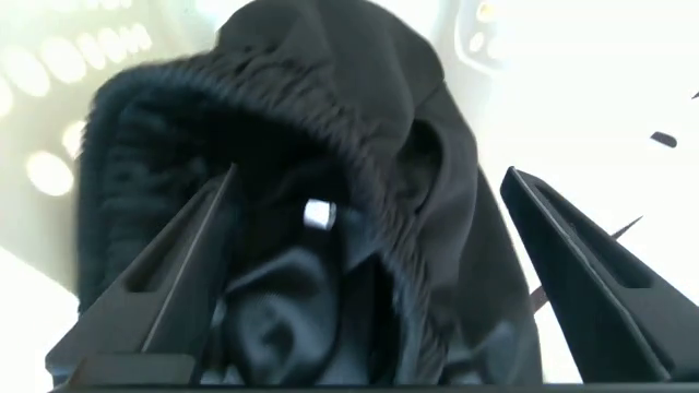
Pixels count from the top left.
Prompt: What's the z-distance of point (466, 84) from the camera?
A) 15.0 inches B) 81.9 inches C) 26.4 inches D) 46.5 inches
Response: A

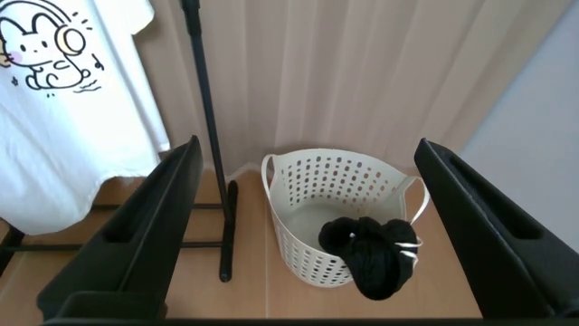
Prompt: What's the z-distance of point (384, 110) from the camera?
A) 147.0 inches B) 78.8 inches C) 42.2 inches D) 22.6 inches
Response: C

